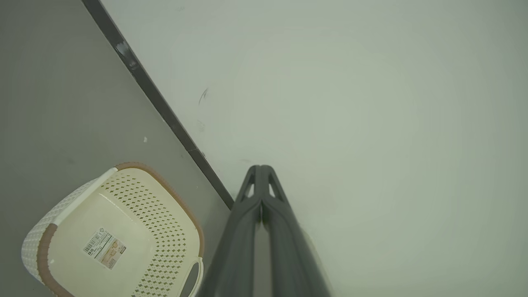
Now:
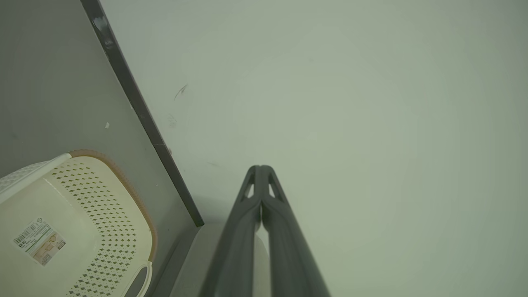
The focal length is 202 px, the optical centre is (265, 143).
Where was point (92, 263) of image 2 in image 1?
[151, 263]
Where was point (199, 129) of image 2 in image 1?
[226, 129]
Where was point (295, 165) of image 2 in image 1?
[326, 149]
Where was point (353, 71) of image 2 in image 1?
[372, 40]
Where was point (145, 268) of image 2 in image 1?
[197, 263]
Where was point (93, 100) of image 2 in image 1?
[129, 118]
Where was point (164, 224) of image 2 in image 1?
[209, 223]
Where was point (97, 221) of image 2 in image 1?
[150, 225]
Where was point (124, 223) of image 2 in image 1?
[173, 225]
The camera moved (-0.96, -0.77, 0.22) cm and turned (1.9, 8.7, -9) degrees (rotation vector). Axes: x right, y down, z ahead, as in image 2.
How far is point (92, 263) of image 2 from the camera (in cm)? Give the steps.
Match in image 1: (151, 263)
Lens distortion: too large to triangulate
Depth ≈ 39.9 cm
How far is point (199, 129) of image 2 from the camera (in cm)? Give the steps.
Match in image 1: (226, 129)
Lens distortion: small
With the camera's turn undone = (226, 129) rotated by (-1.9, -8.7, 9) degrees = (196, 127)
Parallax in x = 196 - 199 = -3 px, too small to triangulate
Depth ≈ 60.8 cm
